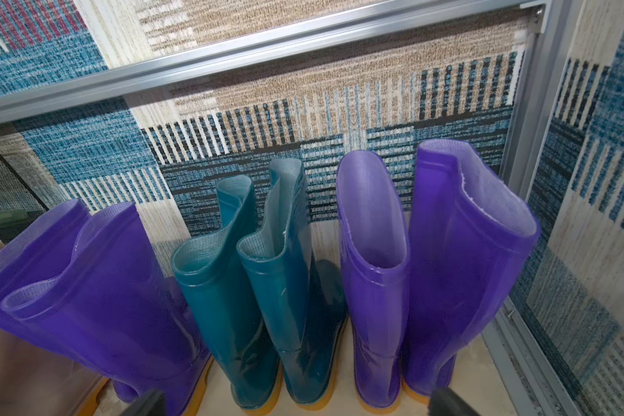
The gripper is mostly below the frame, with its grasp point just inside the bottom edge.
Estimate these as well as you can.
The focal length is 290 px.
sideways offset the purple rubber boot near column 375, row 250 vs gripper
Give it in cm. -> right 5.4
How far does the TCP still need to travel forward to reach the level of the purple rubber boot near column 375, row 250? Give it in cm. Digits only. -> 12.3
